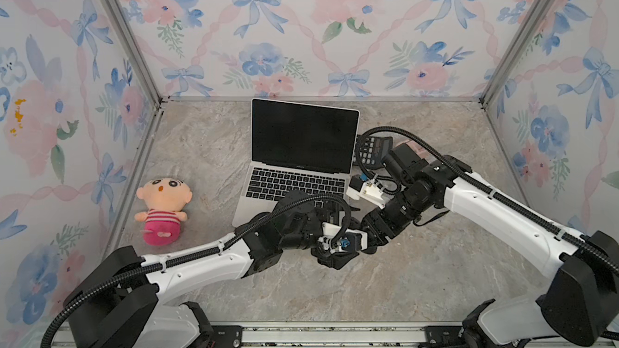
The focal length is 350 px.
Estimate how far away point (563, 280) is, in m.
0.421
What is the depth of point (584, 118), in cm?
83.1
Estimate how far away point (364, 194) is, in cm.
73.1
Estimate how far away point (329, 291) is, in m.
0.828
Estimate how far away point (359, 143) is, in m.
1.084
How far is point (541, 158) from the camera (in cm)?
98.4
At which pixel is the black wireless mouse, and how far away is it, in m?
(336, 260), 0.696 m
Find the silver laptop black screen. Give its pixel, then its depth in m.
(315, 162), 1.037 m
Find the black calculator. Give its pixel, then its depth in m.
(373, 149), 1.061 m
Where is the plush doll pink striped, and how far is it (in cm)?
(165, 200), 89.8 cm
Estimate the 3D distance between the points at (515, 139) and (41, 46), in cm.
129.4
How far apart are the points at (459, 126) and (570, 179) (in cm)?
34.2
